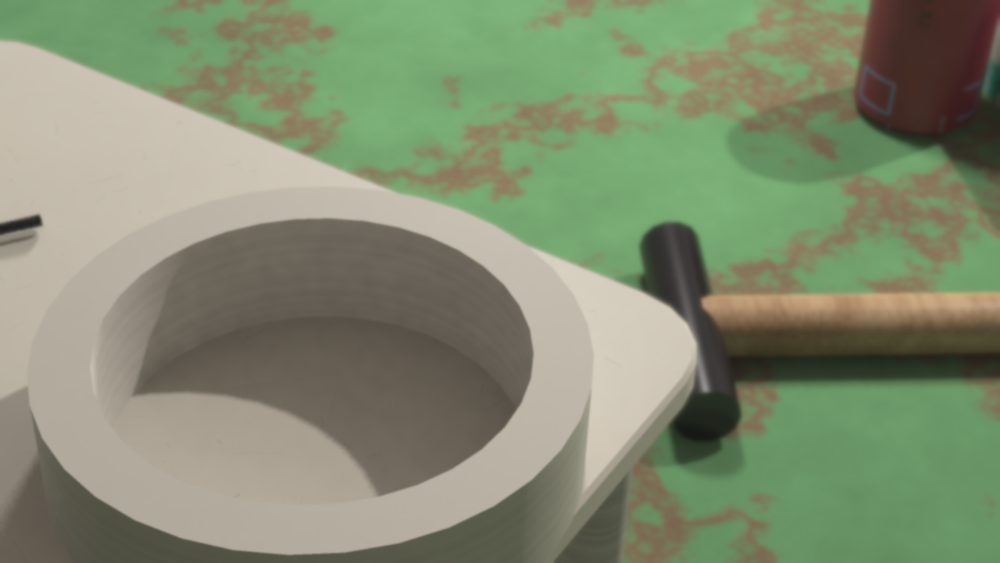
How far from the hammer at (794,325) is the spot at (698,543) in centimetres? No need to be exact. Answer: 11 cm
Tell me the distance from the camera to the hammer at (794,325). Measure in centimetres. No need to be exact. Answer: 72 cm
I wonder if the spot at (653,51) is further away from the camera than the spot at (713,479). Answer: yes
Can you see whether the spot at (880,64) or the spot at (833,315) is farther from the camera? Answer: the spot at (880,64)
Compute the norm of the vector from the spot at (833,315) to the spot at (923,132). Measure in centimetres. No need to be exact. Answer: 18 cm
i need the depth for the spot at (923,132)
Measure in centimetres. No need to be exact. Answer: 87 cm
